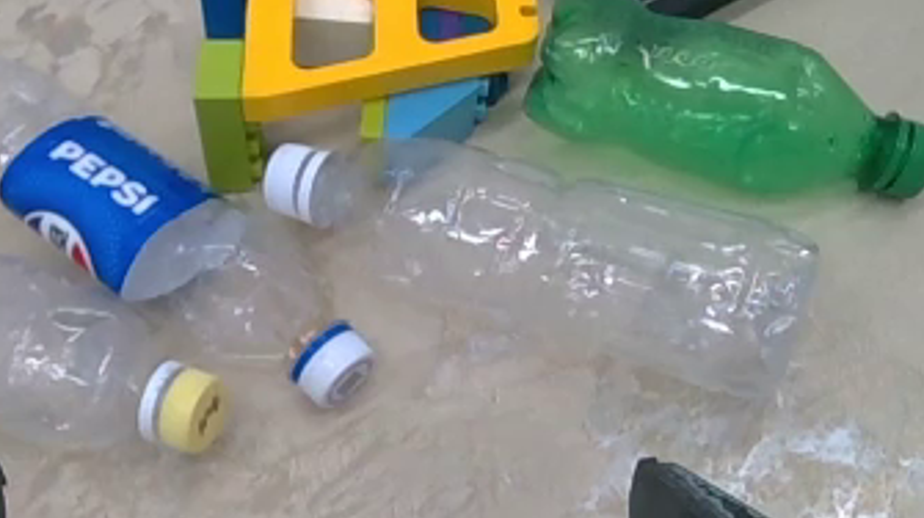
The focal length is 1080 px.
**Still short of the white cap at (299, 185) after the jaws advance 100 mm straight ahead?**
Yes

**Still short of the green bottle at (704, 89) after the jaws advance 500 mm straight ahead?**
No

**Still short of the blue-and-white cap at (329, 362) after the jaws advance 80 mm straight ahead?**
Yes

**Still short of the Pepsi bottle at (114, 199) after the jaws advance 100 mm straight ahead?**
Yes

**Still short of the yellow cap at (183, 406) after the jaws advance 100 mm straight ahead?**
Yes

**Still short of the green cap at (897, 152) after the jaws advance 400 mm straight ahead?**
No

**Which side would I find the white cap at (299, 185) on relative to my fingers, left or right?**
Measured against the claw, the white cap at (299, 185) lies left.

